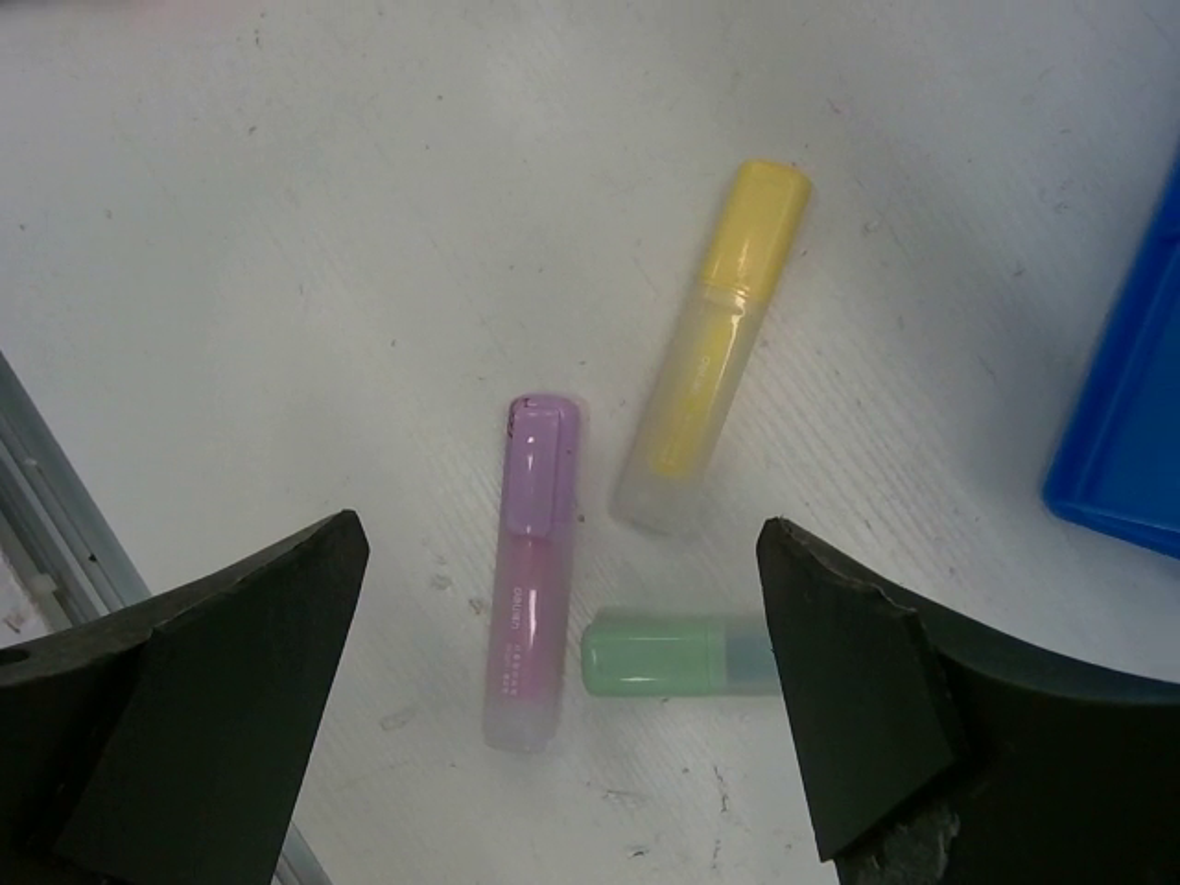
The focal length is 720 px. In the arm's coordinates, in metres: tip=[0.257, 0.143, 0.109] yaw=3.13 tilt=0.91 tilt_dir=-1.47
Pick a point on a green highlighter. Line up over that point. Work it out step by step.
Green highlighter: at (637, 653)
Spot straight below the gripper: (612, 507)
Error right in the image ≈ 0.010 m
Error up in the image ≈ -0.045 m
Image right, in the arm's axes = (cos(yaw), sin(yaw)) = (cos(3.13), sin(3.13)) = (-1.000, 0.012)
Image up, in the arm's axes = (-sin(yaw), cos(yaw)) = (-0.012, -1.000)
Move = error right * image right + error up * image up = 0.010 * (-1.000, 0.012) + (-0.045) * (-0.012, -1.000) = (-0.009, 0.045) m
New position = tip + move = (0.257, 0.143) + (-0.009, 0.045) = (0.248, 0.188) m
Length of the move = sqrt((-0.009)^2 + 0.045^2) = 0.046 m
Lined up before the move (within 0.02 m)? 0.046 >= 0.02, so no
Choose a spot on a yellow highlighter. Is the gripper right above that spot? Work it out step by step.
Yellow highlighter: at (719, 323)
Spot straight below the gripper: (612, 507)
Error right in the image ≈ 0.034 m
Error up in the image ≈ 0.058 m
Image right, in the arm's axes = (cos(yaw), sin(yaw)) = (cos(3.13), sin(3.13)) = (-1.000, 0.012)
Image up, in the arm's axes = (-sin(yaw), cos(yaw)) = (-0.012, -1.000)
Move = error right * image right + error up * image up = 0.034 * (-1.000, 0.012) + 0.058 * (-0.012, -1.000) = (-0.035, -0.058) m
New position = tip + move = (0.257, 0.143) + (-0.035, -0.058) = (0.222, 0.085) m
Length of the move = sqrt((-0.035)^2 + (-0.058)^2) = 0.068 m
Lined up (within 0.02 m)? 0.068 >= 0.02, so no
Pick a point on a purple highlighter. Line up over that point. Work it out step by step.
Purple highlighter: at (530, 603)
Spot straight below the gripper: (612, 507)
Error right in the image ≈ -0.026 m
Error up in the image ≈ -0.030 m
Image right, in the arm's axes = (cos(yaw), sin(yaw)) = (cos(3.13), sin(3.13)) = (-1.000, 0.012)
Image up, in the arm's axes = (-sin(yaw), cos(yaw)) = (-0.012, -1.000)
Move = error right * image right + error up * image up = -0.026 * (-1.000, 0.012) + (-0.030) * (-0.012, -1.000) = (0.026, 0.030) m
New position = tip + move = (0.257, 0.143) + (0.026, 0.030) = (0.283, 0.173) m
Length of the move = sqrt(0.026^2 + 0.030^2) = 0.040 m
Lined up before the move (within 0.02 m)? 0.040 >= 0.02, so no
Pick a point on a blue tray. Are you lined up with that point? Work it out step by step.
Blue tray: at (1112, 483)
Spot straight below the gripper: (612, 507)
Error right in the image ≈ 0.137 m
Error up in the image ≈ 0.011 m
Image right, in the arm's axes = (cos(yaw), sin(yaw)) = (cos(3.13), sin(3.13)) = (-1.000, 0.012)
Image up, in the arm's axes = (-sin(yaw), cos(yaw)) = (-0.012, -1.000)
Move = error right * image right + error up * image up = 0.137 * (-1.000, 0.012) + 0.011 * (-0.012, -1.000) = (-0.137, -0.009) m
New position = tip + move = (0.257, 0.143) + (-0.137, -0.009) = (0.120, 0.134) m
Length of the move = sqrt((-0.137)^2 + (-0.009)^2) = 0.137 m
Lined up (within 0.02 m)? 0.137 >= 0.02, so no
